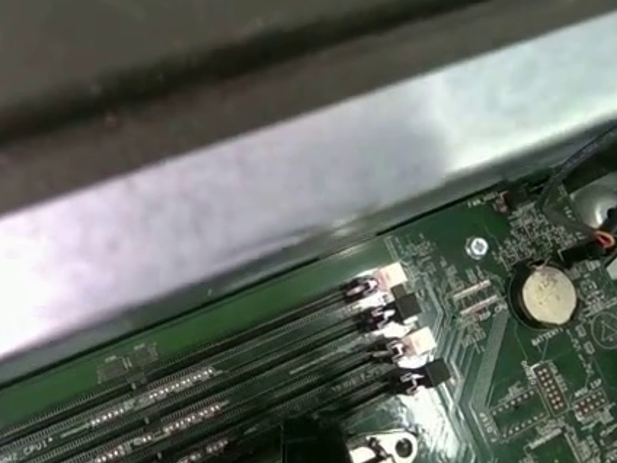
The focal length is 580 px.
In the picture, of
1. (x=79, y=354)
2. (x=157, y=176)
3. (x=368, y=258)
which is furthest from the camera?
(x=368, y=258)

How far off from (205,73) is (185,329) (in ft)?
0.486

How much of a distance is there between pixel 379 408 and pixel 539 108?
0.515 ft

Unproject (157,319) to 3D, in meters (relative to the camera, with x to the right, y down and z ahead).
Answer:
(-0.044, 0.026, 0.167)

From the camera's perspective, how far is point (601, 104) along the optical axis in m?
0.037

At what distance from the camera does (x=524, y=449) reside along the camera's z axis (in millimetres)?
188

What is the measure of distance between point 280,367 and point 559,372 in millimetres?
95

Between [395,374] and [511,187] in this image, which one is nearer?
[395,374]

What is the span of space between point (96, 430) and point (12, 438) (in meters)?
0.022

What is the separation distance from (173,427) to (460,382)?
0.091 meters

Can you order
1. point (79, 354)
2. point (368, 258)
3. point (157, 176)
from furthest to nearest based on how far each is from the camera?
point (368, 258) > point (79, 354) > point (157, 176)

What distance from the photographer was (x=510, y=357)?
0.636 ft

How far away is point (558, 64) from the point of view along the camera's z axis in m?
0.037

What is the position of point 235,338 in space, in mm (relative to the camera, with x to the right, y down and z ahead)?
(-22, 32, 173)

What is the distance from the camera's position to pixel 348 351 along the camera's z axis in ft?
0.586

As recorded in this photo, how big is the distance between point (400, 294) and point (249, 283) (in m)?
0.045

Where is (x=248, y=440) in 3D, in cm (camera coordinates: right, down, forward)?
(-1.8, 6.0, 16.7)

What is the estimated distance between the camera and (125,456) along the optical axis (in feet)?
0.522

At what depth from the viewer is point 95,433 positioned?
0.520 feet

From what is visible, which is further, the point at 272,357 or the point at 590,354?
the point at 590,354

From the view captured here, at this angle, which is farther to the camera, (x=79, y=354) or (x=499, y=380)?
(x=499, y=380)

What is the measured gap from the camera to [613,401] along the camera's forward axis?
7.85 inches

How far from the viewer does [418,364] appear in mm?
173
